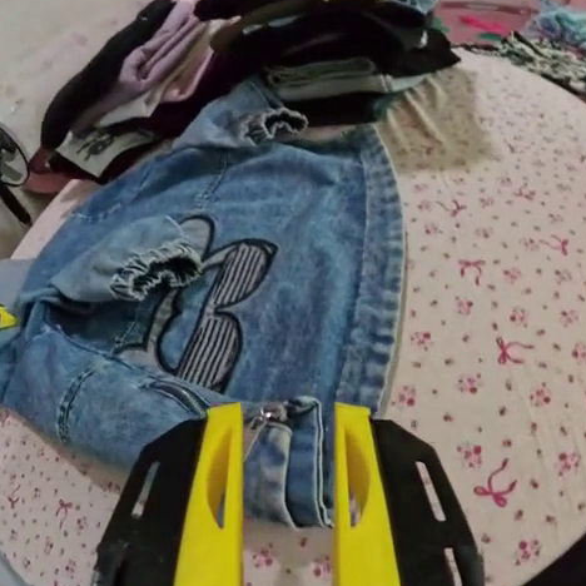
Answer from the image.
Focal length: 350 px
What distance is the flowered cover seen at (530, 302) from the camera at, in inches? Answer in a sentence.

I'd estimate 11.2in.

In this picture, how far from the camera is pixel (450, 407), in inches? Tell me briefly.

About 9.7in.

What is the depth value of pixel (44, 532), in inches? Tell me briefly.

Somewhere near 10.9in.

